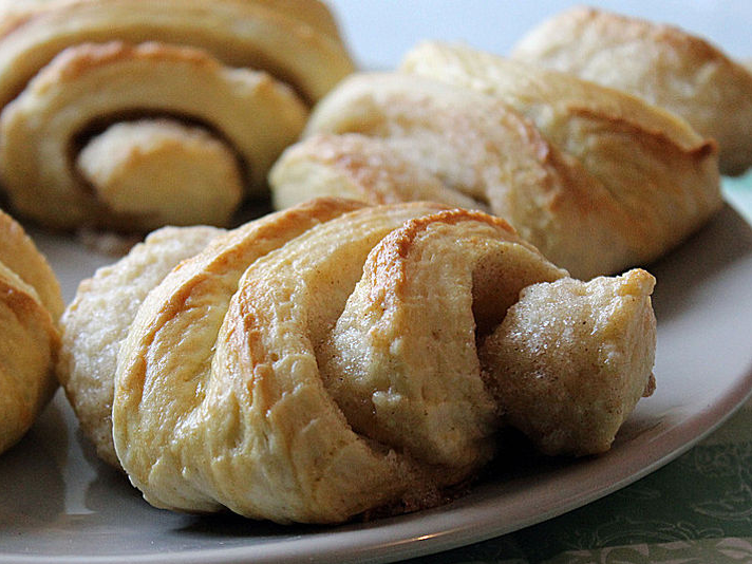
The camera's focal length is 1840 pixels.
Measured along its longest side, the twisted pastry near (349, 358) is about 9.5 centimeters.
Measured from the camera, the twisted pastry near (349, 358) is 29.6 centimeters away.
The width of the twisted pastry near (349, 358) is 5.0 centimeters.
